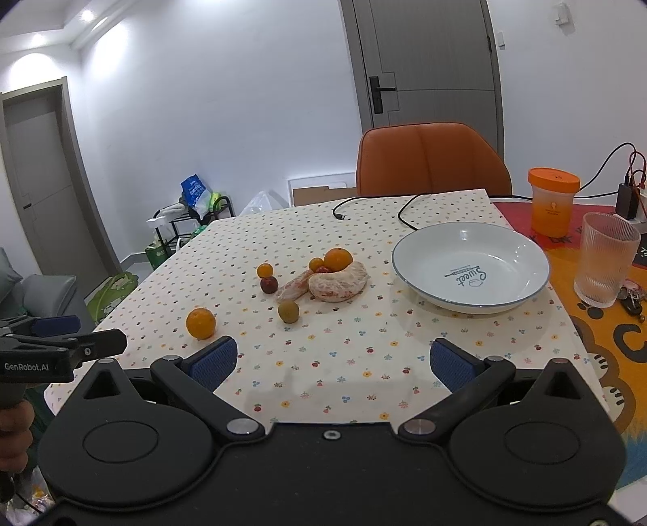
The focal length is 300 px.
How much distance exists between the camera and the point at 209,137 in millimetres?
1852

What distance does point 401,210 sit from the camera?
1.968ft

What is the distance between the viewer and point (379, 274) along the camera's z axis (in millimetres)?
413

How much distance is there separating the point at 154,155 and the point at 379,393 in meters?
2.465

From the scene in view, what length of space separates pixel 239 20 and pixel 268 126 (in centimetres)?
80.9

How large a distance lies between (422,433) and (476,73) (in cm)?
195.5

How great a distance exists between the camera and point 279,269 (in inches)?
18.83

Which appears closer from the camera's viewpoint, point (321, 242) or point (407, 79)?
point (321, 242)

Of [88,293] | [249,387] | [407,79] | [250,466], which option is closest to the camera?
[250,466]

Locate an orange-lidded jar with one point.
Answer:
[552, 206]

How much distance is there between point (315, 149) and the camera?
1.810 metres

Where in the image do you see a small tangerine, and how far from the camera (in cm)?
[265,270], 44.7 cm

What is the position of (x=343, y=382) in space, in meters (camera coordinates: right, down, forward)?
(0.011, 0.106, 0.267)

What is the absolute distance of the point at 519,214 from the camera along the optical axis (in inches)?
20.67

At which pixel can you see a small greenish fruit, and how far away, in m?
(288, 310), 0.350 m

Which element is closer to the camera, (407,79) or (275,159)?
(407,79)

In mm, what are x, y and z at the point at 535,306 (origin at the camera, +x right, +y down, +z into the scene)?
(240, 46, 297)

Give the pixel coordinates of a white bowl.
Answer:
(506,300)

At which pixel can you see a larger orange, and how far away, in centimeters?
(338,258), 41.8 centimeters

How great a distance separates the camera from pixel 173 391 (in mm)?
67

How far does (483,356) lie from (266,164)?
1909 mm

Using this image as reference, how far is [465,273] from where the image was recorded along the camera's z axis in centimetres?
37.4

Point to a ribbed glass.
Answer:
[605, 259]
